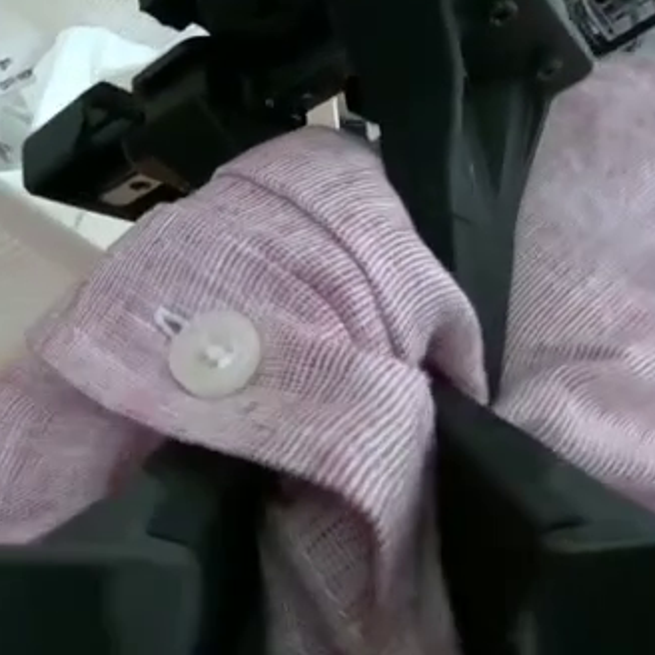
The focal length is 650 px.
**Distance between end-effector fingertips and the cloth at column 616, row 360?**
~5.1 cm

